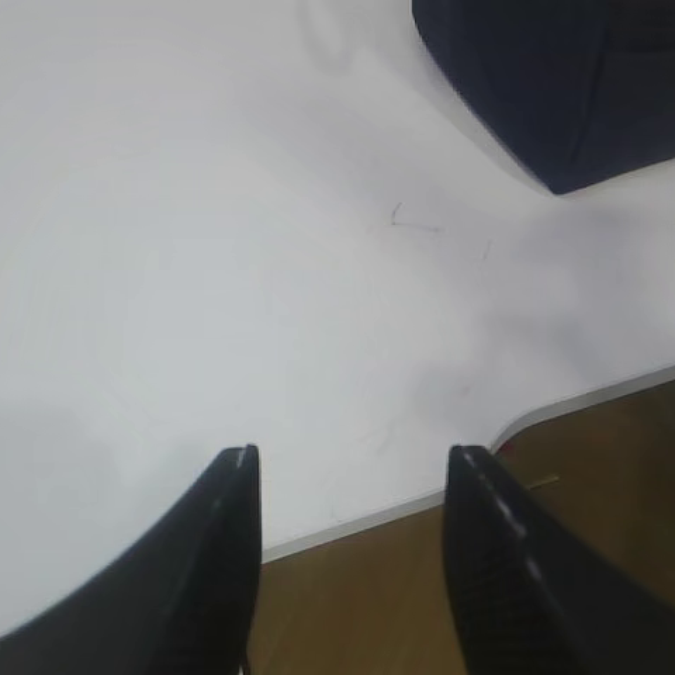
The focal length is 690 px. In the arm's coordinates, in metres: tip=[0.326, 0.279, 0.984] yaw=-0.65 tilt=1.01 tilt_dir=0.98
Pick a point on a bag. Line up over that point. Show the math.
Bag: pixel (596, 90)
Spot straight below the gripper: below the picture
Error right in the picture ≈ 0.126 m
Error up in the picture ≈ 0.282 m
Picture right, in the arm's axes = (cos(yaw), sin(yaw)) = (cos(-0.65), sin(-0.65)) = (0.796, -0.605)
Picture up, in the arm's axes = (-sin(yaw), cos(yaw)) = (0.605, 0.796)
Move = error right × picture right + error up × picture up = 0.126 × (0.796, -0.605) + 0.282 × (0.605, 0.796) = (0.271, 0.148) m
Target = tip + move = (0.326, 0.279) + (0.271, 0.148) = (0.597, 0.427) m
Length of the move = √(0.271² + 0.148²) = 0.309 m
Lined up before moving (within 0.02 m)? 0.309 ≥ 0.02, so no
